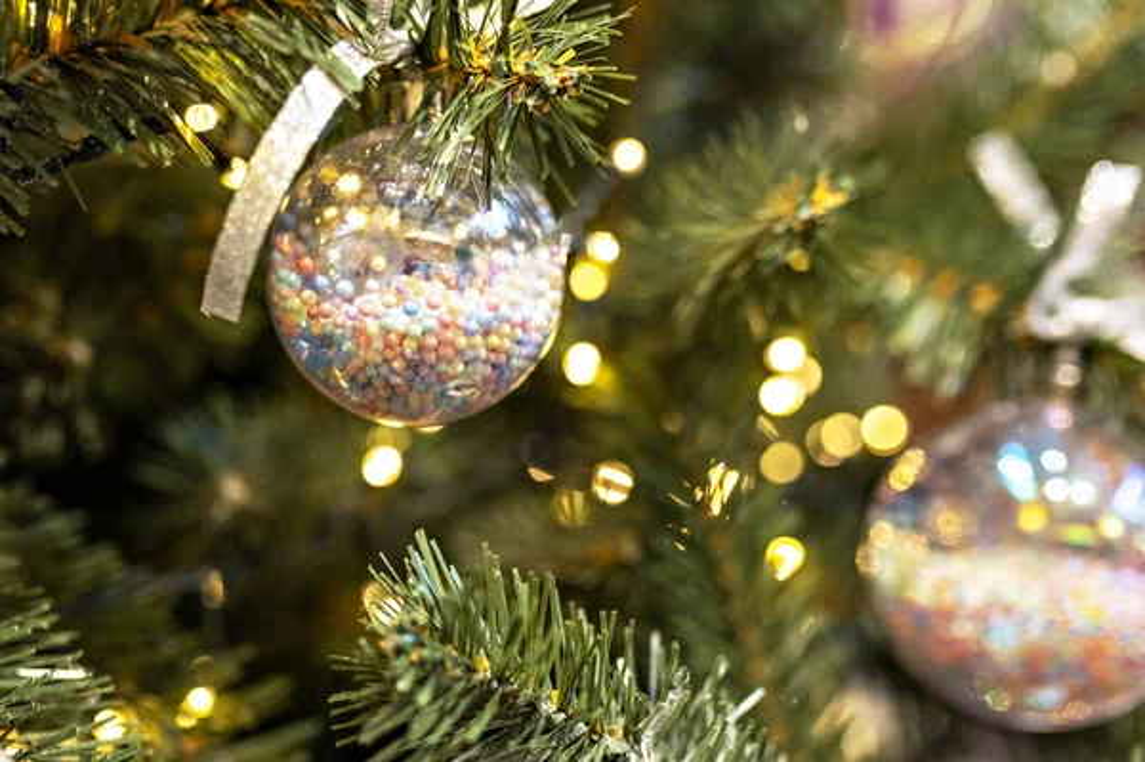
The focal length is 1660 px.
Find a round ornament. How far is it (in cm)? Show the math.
Position in the image: (413, 283)
Edges: (275, 226), (550, 340)
Size in the image = √((550 - 275)² + (340 - 226)²) = 298 px
Actual size ≈ 8.0 cm
Distance from the camera = focal length × actual size / size in the image = 1660 × 8.0 / 298 = 44.6 cm
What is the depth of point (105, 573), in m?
0.56
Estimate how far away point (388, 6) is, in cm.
44.1
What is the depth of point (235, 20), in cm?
42.7
